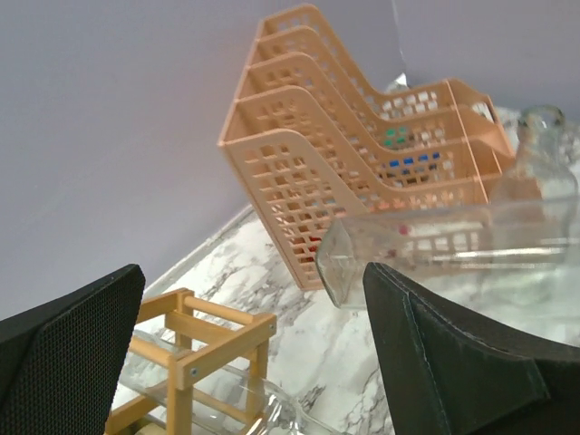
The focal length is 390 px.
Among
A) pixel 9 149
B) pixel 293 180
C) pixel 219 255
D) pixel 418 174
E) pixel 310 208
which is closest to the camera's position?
pixel 293 180

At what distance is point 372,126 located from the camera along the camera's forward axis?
25.36 inches

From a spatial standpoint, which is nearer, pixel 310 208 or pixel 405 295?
pixel 405 295

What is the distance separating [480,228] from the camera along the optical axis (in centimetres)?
21.8

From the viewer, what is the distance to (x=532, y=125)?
0.985 feet

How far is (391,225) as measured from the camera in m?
0.24

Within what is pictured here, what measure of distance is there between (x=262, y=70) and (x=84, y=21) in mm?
231

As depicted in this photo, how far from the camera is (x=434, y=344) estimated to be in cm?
9.0

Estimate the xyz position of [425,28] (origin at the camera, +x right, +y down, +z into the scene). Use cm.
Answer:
(26.2, -36.6, 77.2)

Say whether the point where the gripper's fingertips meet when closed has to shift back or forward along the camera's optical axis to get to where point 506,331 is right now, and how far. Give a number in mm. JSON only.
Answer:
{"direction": "back", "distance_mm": 64}

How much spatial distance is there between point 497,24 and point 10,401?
79.7 cm

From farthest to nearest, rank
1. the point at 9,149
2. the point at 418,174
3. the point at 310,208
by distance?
the point at 418,174 > the point at 9,149 > the point at 310,208

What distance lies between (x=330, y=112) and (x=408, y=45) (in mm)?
413

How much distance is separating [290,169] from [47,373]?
34.5 centimetres

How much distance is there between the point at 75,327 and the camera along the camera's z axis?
0.10 metres

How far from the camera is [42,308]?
9.5 centimetres

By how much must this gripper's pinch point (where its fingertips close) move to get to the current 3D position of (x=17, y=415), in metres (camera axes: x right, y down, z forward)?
(-0.038, 0.018, -0.076)

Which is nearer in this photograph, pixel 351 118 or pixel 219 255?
pixel 351 118

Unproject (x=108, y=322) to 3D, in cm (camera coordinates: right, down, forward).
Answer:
(-5.4, 3.1, 11.3)

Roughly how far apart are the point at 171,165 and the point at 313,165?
315 mm

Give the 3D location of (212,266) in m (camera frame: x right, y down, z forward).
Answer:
(-0.136, 0.086, 0.678)

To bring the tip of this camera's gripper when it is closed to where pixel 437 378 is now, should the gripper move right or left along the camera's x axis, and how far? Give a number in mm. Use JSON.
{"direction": "right", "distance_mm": 47}

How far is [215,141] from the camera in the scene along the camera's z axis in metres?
0.66

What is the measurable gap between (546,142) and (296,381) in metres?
0.37

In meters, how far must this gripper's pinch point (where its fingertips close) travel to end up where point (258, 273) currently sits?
0.49

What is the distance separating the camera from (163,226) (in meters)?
0.67
